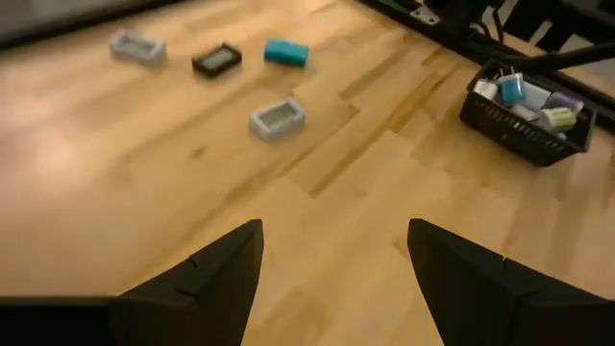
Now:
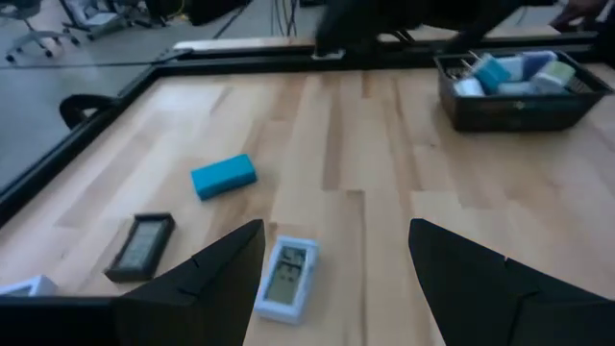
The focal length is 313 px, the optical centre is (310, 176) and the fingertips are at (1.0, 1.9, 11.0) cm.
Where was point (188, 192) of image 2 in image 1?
[259, 49]
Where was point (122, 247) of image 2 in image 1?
[207, 54]
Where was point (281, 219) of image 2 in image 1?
[299, 94]
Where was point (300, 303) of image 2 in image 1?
[274, 131]
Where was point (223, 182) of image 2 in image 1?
[282, 55]
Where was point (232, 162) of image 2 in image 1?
[296, 48]
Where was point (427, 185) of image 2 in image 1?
[402, 133]
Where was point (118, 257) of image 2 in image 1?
[202, 57]
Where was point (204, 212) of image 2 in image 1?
[260, 65]
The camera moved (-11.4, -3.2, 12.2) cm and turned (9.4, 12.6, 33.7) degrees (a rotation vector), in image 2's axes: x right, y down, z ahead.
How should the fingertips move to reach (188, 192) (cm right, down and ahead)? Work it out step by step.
In image 1: (259, 49)
Lens distortion: small
With the camera's turn undone = (259, 49) rotated by (-9.4, -12.6, -33.7) degrees = (141, 166)
Shift in x = 141 - 188 = -47 px
Pixels from centre = 141 - 310 = -169 px
Depth = (focal length · move right - pixels from centre · move ahead) / shift = (313 · (-11.4) - (-169) · 12.2) / (-47) = (-3568.2 - (-2061.8)) / (-47) = -1506.4 / (-47) = 32.1 cm
Right of the camera = (x - centre x) · depth / focal length = (188 - 310) · 32.1 / 313 = -12.5 cm
Down from the camera = (y - centre y) · depth / focal length = (192 - 176) · 32.1 / 313 = 1.6 cm
Offset = (right, down, depth) - fingertips = (-12.5, 1.6, 32.1) - (1.0, 1.9, 11.0) = (-13.5, -0.3, 21.1) cm
Is that point where the fingertips would close? no
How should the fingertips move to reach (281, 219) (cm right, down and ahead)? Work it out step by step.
In image 1: (299, 94)
Lens distortion: small
With the camera's turn undone = (299, 94) rotated by (-9.4, -12.6, -33.7) degrees = (203, 182)
Shift in x = 203 - 281 = -78 px
Pixels from centre = 203 - 310 = -107 px
Depth = (focal length · move right - pixels from centre · move ahead) / shift = (313 · (-11.4) - (-107) · 12.2) / (-78) = (-3568.2 - (-1305.4)) / (-78) = -2262.8 / (-78) = 29.0 cm
Right of the camera = (x - centre x) · depth / focal length = (281 - 310) · 29.0 / 313 = -2.7 cm
Down from the camera = (y - centre y) · depth / focal length = (219 - 176) · 29.0 / 313 = 4.0 cm
Offset = (right, down, depth) - fingertips = (-2.7, 4.0, 29.0) - (1.0, 1.9, 11.0) = (-3.7, 2.1, 18.0) cm
Is that point where the fingertips would close? no
